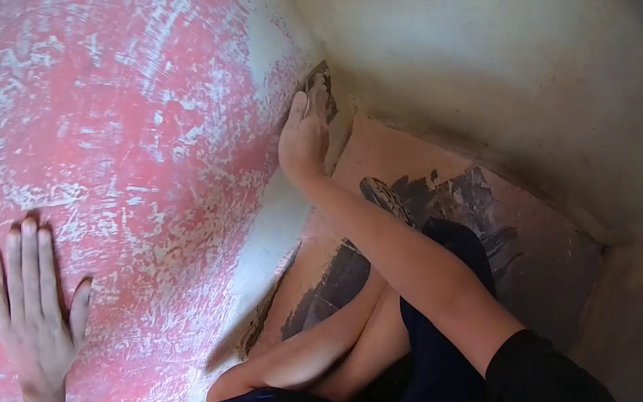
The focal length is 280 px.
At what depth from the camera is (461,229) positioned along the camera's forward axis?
376 mm

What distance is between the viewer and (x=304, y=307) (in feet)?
2.000

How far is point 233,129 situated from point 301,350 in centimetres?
40.1

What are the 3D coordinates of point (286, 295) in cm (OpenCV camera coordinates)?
(-7.9, 21.8, 62.1)

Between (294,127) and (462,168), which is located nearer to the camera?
(294,127)

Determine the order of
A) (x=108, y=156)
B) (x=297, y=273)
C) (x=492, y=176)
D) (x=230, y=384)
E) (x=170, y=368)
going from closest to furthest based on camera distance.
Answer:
(x=108, y=156), (x=170, y=368), (x=230, y=384), (x=492, y=176), (x=297, y=273)

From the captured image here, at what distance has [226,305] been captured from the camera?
468 millimetres

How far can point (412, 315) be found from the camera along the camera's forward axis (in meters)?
0.394

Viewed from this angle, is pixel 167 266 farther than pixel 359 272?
No

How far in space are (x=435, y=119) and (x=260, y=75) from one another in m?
0.320

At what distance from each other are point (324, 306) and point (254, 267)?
0.199 metres

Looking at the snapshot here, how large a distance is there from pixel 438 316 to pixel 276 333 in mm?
440

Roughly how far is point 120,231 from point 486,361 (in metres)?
0.400

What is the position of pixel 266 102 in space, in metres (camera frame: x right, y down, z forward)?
(-0.072, -0.136, 0.362)

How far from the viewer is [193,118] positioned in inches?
10.76

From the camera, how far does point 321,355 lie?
0.469 metres

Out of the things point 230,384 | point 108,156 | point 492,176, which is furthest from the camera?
point 492,176

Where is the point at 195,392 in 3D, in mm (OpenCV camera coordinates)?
(-273, 426, 473)

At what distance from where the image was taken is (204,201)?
33.6 centimetres

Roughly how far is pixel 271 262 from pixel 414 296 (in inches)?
12.65

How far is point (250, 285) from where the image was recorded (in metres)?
0.517

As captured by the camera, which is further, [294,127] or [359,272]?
[359,272]

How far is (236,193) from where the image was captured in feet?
1.267
